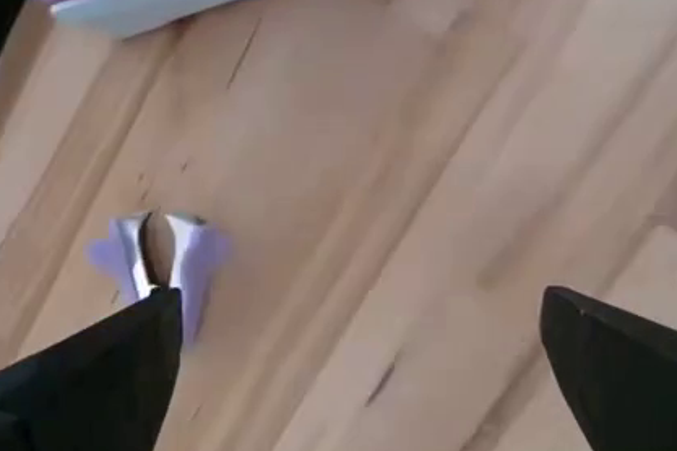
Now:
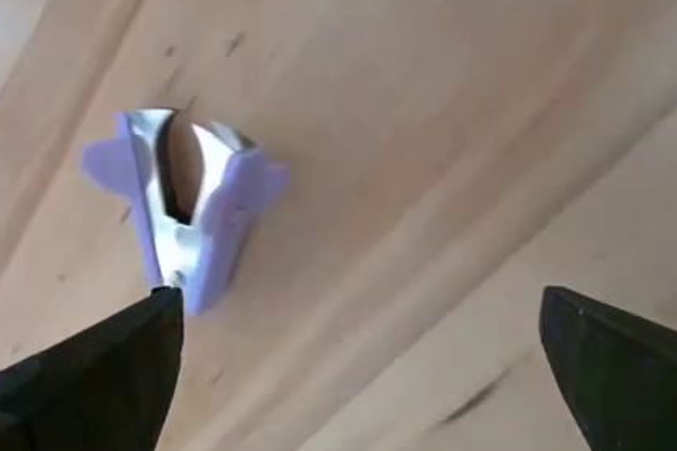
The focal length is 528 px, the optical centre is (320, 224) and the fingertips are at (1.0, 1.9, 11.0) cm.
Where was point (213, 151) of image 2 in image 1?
[181, 228]
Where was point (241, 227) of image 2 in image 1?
[204, 281]
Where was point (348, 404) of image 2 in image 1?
[299, 406]
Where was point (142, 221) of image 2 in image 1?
[130, 291]
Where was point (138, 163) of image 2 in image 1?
[126, 251]
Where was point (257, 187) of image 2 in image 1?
[213, 249]
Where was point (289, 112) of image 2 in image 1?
[228, 201]
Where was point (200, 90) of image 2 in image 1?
[164, 199]
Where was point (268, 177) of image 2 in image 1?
[220, 242]
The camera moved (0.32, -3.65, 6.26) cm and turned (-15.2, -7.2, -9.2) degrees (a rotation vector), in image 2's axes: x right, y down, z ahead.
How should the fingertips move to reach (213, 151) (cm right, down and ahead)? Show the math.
Match in image 1: (181, 228)
Lens distortion: small
Without the rotation = (181, 228) rotated by (15.2, 7.2, 9.2) degrees = (259, 69)
Parallax in y = 69 - 151 = -82 px
Pixels from centre = 69 - 224 = -155 px
Depth = (focal length * move down - pixels from centre * move ahead) / parallax = (528 * (-3.65) - (-155) * 6.26) / (-82) = (-1927.2 - (-970.3)) / (-82) = -956.9 / (-82) = 11.7 cm
Right of the camera = (x - centre x) * depth / focal length = (213 - 320) * 11.7 / 528 = -2.4 cm
Down from the camera = (y - centre y) * depth / focal length = (151 - 224) * 11.7 / 528 = -1.6 cm
From the fingertips = (right, down, depth) - fingertips = (-2.4, -1.6, 11.7) - (1.0, 1.9, 11.0) = (-3.4, -3.5, 0.7) cm
If I closed now, would that point be between the fingertips? no
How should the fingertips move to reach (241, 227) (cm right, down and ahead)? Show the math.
Match in image 1: (204, 281)
Lens distortion: small
Without the rotation = (204, 281) rotated by (15.2, 7.2, 9.2) degrees = (275, 127)
Parallax in y = 127 - 227 = -100 px
Pixels from centre = 127 - 224 = -97 px
Depth = (focal length * move down - pixels from centre * move ahead) / parallax = (528 * (-3.65) - (-97) * 6.26) / (-100) = (-1927.2 - (-607.22)) / (-100) = -1319.98 / (-100) = 13.2 cm
Right of the camera = (x - centre x) * depth / focal length = (241 - 320) * 13.2 / 528 = -2.0 cm
Down from the camera = (y - centre y) * depth / focal length = (227 - 224) * 13.2 / 528 = 0.1 cm
From the fingertips = (right, down, depth) - fingertips = (-2.0, 0.1, 13.2) - (1.0, 1.9, 11.0) = (-3.0, -1.8, 2.2) cm
If I closed now, would that point be between the fingertips? no
